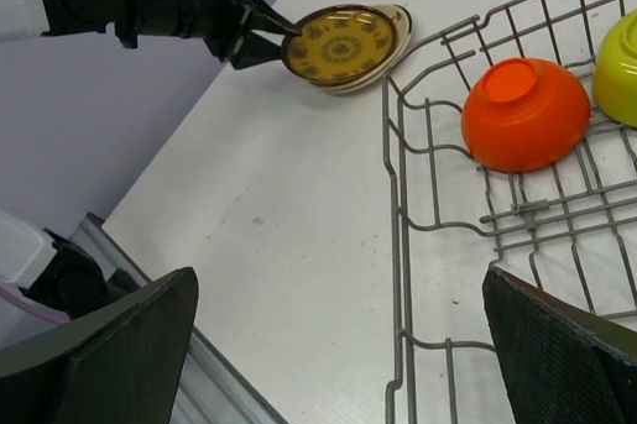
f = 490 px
the yellow-brown patterned plate at pixel (x=346, y=40) is the destination; in depth from the camera, the dish rack at pixel (x=616, y=230) goes farther
The side of the image the dish rack at pixel (x=616, y=230) must move toward to reach the yellow-brown patterned plate at pixel (x=346, y=40) is the left.
Sliding the dish rack at pixel (x=616, y=230) over to the yellow-brown patterned plate at pixel (x=346, y=40) would move it in the image in this vertical direction: up.
